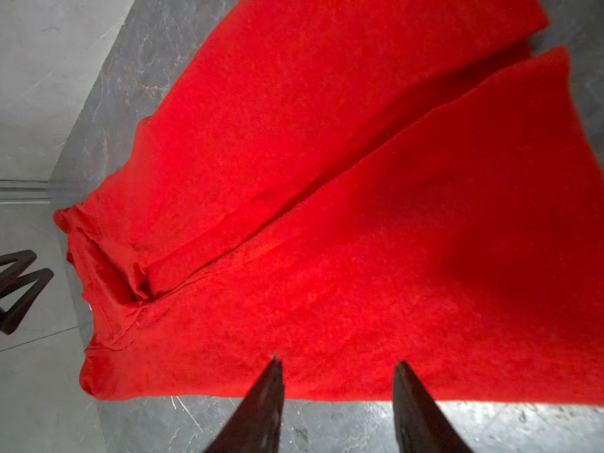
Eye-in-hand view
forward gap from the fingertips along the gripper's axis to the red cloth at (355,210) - 0.069 metres
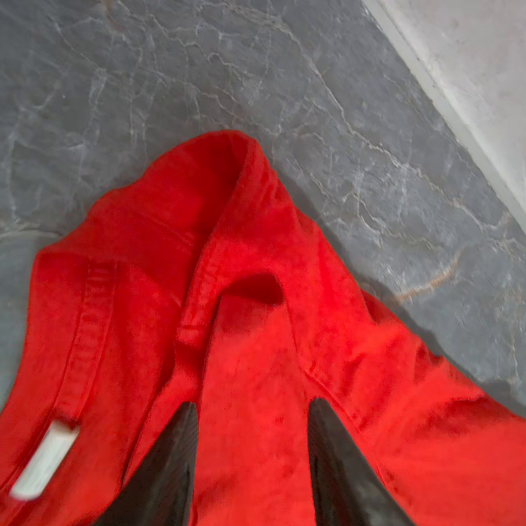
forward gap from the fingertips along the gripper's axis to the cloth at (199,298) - 0.044 metres
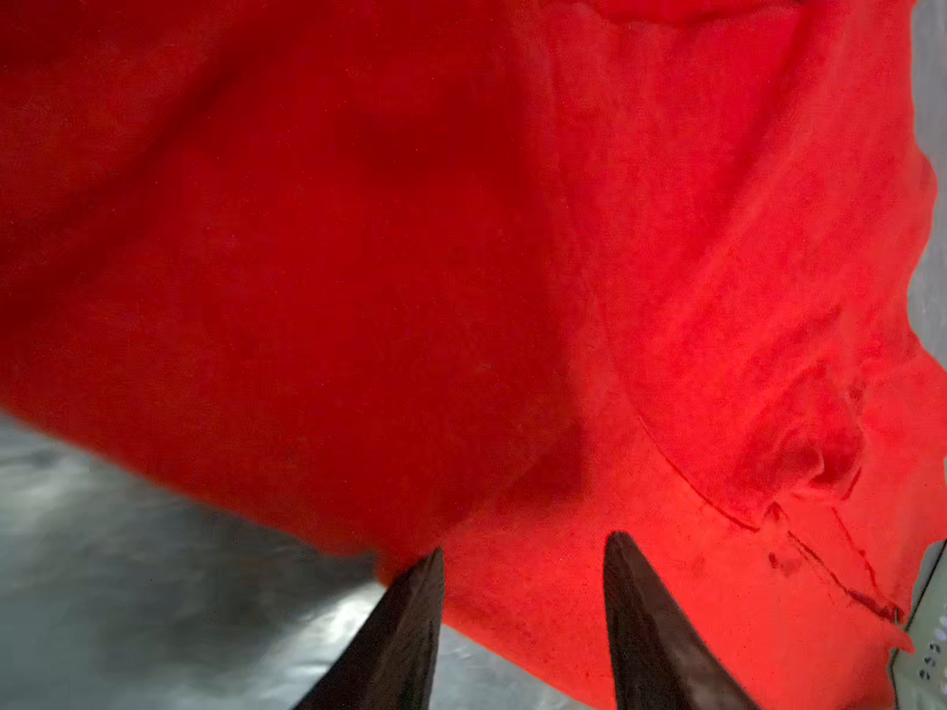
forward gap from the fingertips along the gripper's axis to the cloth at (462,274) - 0.024 metres
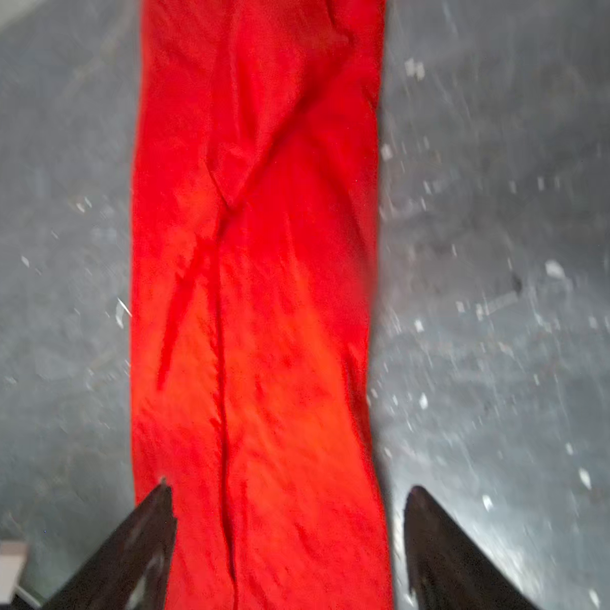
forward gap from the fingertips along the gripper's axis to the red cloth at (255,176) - 0.233 metres
